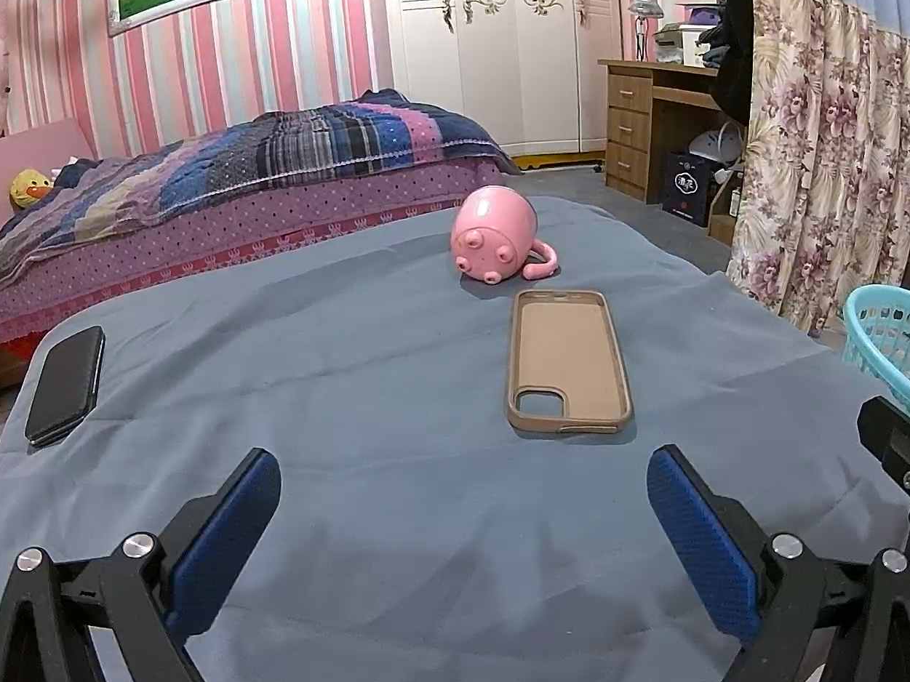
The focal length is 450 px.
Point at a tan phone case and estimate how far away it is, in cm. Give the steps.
Position in the image: (564, 347)
Edges: (509, 360), (622, 361)
Span in pixels = √((622 − 509)² + (361 − 360)²) = 113 px
Physical span ≈ 7.8 cm
Depth = focal length × physical span / span in pixels = 450 × 7.8 / 113 = 31.1 cm
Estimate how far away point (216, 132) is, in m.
2.142
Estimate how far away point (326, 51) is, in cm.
254.1
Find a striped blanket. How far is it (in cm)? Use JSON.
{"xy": [374, 134], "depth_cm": 118.7}
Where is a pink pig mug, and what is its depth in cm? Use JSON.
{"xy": [491, 243], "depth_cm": 38.5}
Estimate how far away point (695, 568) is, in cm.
7.8
